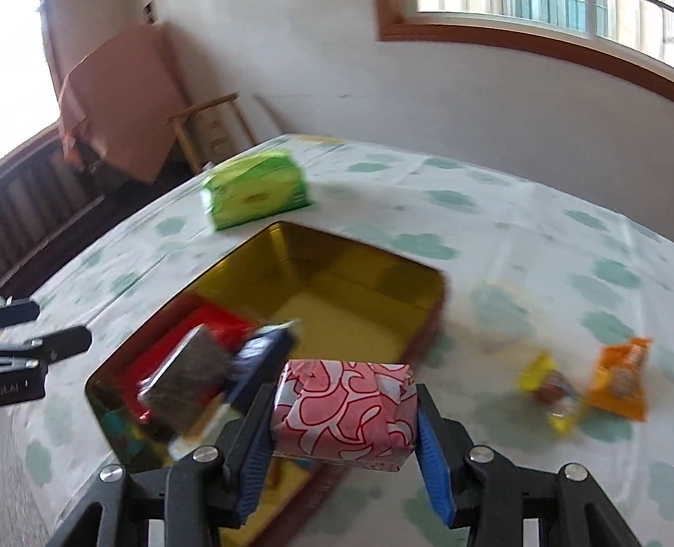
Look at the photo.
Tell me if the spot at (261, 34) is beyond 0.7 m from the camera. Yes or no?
Yes.

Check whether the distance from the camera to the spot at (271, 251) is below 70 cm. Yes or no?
Yes.

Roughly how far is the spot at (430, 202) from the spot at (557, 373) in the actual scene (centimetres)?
27.9 cm.

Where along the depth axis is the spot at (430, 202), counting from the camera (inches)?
16.0 in.

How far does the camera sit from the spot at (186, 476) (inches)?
2.4 in.

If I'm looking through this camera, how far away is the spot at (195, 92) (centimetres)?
182.2 cm.

